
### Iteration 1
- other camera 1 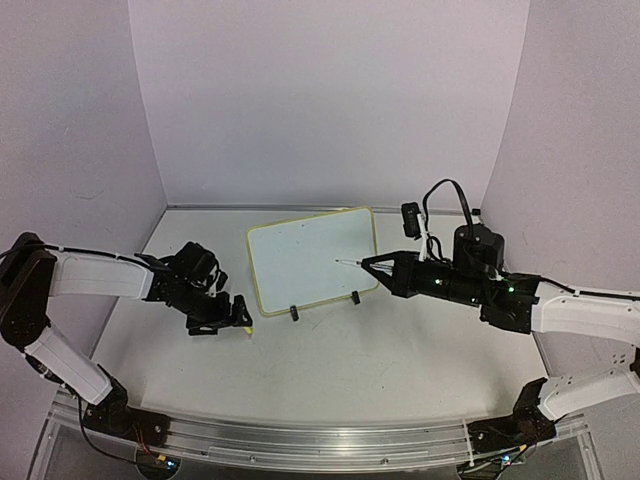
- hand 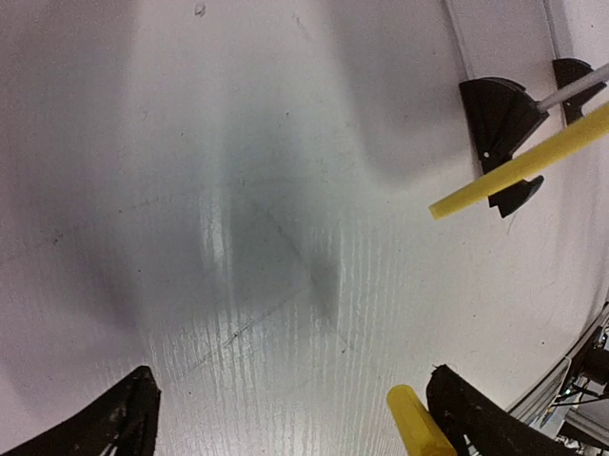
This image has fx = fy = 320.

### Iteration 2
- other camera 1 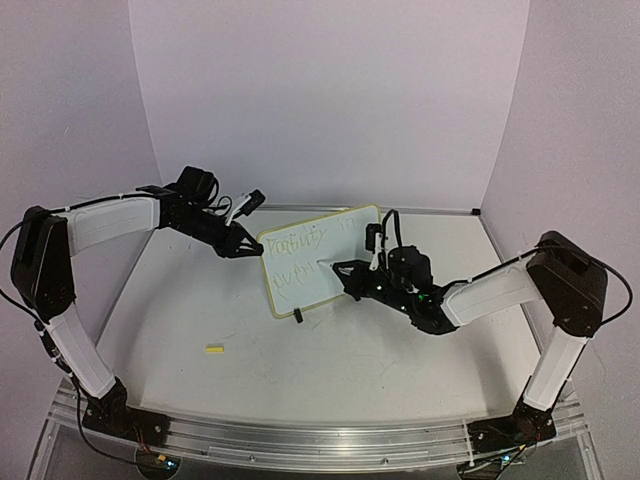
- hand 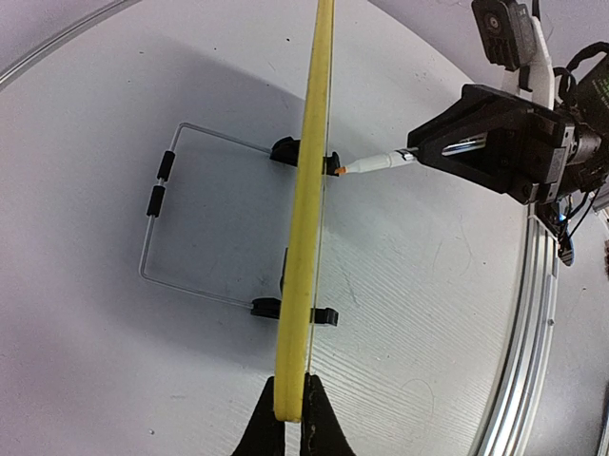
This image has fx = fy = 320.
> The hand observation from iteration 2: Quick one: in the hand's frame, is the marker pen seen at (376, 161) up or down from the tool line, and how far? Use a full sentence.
Viewed through the wrist-mounted camera, the marker pen seen at (376, 161) is displaced vertically from the gripper's boresight by 3.8 cm up.
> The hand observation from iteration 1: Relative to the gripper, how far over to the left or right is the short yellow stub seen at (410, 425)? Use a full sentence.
For the fingers to line up with the short yellow stub seen at (410, 425), the hand should shift 3.3 cm to the right.
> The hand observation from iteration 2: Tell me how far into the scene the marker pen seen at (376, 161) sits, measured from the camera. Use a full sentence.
The distance from the camera to the marker pen seen at (376, 161) is 19.3 cm.
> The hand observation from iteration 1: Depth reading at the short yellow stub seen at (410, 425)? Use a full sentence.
Relative to the camera, the short yellow stub seen at (410, 425) sits at a depth of 7.9 cm.
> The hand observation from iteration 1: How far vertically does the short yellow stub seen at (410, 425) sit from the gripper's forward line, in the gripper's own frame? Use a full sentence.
In the end effector frame, the vertical misalignment between the approach axis and the short yellow stub seen at (410, 425) is 0.1 cm down.
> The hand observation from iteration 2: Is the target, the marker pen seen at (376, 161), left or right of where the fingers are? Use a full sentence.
Horizontally, the marker pen seen at (376, 161) is offset from the gripper to the right.
